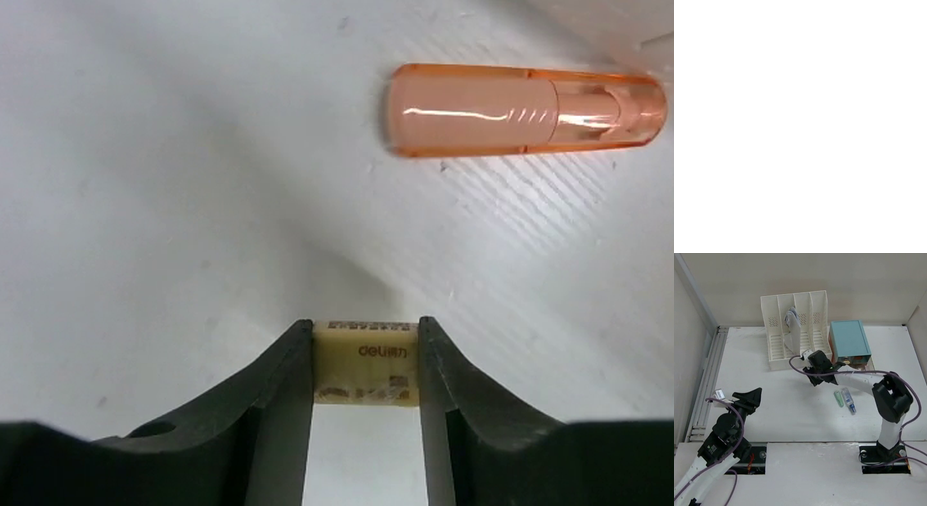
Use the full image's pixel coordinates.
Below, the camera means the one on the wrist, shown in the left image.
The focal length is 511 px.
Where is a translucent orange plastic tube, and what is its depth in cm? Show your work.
Location: (525, 108)
Endpoints: (524, 68), (524, 153)
Size in pixels = 153 − 68 = 85 px
Physical size ≈ 2.4 cm
Depth = focal length × physical size / size in pixels = 511 × 2.4 / 85 = 14.4 cm
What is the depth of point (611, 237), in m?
0.166
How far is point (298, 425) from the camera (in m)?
0.116
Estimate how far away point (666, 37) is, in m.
0.131
